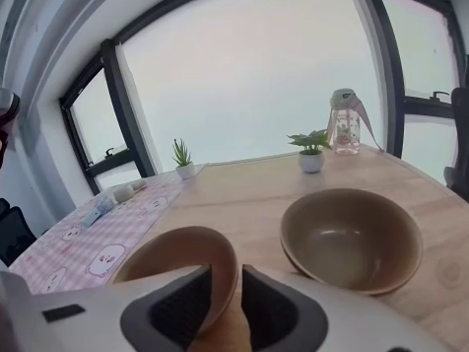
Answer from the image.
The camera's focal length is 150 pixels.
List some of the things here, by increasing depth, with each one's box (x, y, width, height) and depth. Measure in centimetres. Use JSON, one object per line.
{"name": "green potted plant", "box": [288, 130, 39, 44], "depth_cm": 29.0}
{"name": "clear water bottle", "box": [330, 89, 31, 66], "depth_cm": 31.9}
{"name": "green potted plant", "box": [172, 139, 23, 40], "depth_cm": 49.1}

